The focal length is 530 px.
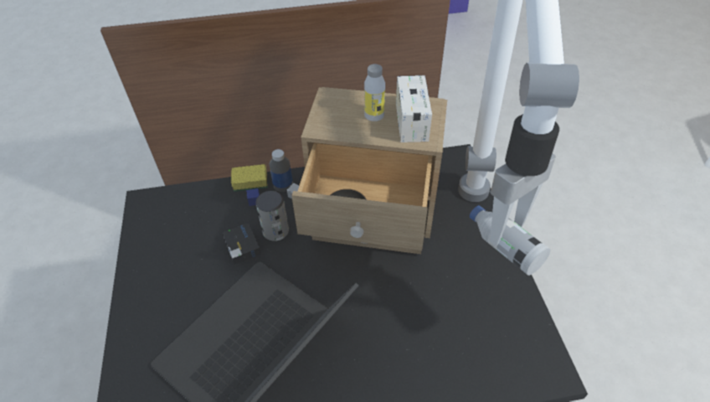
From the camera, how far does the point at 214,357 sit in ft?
3.688

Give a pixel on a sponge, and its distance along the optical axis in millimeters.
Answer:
[249,177], 1437 millimeters

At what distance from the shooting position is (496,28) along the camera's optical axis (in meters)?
1.106

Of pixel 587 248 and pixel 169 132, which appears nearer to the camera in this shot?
pixel 169 132

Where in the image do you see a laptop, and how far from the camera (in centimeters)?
(244,339), 114.9 centimeters

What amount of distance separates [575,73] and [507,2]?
0.391 meters

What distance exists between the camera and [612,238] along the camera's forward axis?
219.0 cm

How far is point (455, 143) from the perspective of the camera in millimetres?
2578

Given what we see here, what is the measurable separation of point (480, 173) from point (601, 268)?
41.02 inches

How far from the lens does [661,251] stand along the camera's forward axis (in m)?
2.142

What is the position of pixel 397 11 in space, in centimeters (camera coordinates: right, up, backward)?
(12.5, 56.2, -158.3)

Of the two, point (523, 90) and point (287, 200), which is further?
point (287, 200)

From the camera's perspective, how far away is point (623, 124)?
104.31 inches

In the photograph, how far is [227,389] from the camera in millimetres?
1079

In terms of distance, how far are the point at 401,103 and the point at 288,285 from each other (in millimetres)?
488

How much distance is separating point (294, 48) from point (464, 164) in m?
0.618

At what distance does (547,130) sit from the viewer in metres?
0.799

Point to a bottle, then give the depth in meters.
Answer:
(513,242), 0.960 meters

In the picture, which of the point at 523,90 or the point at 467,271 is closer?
the point at 523,90

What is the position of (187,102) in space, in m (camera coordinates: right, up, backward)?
(-0.529, 0.312, -1.691)
